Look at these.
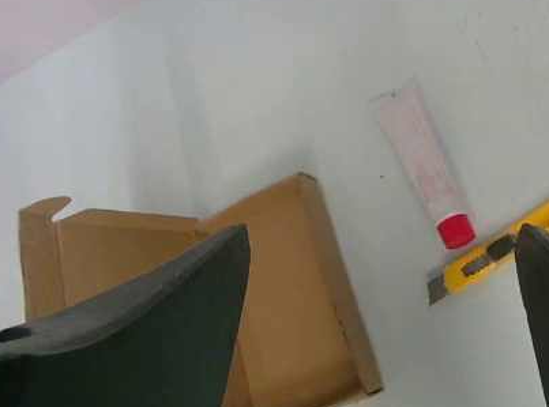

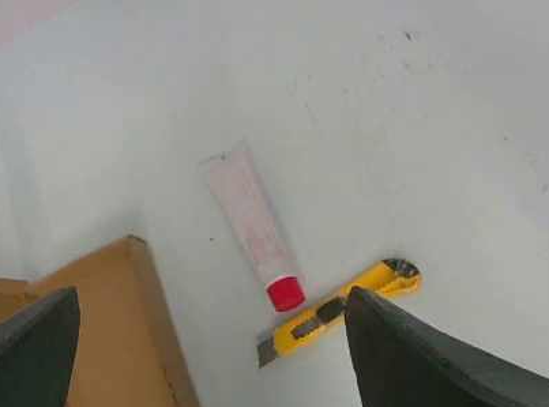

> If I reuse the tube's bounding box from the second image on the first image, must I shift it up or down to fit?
up
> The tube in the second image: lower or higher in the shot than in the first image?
lower
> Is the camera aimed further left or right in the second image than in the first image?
right
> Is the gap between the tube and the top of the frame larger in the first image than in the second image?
no
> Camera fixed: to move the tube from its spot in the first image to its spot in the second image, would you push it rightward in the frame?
no
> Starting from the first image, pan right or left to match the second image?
right
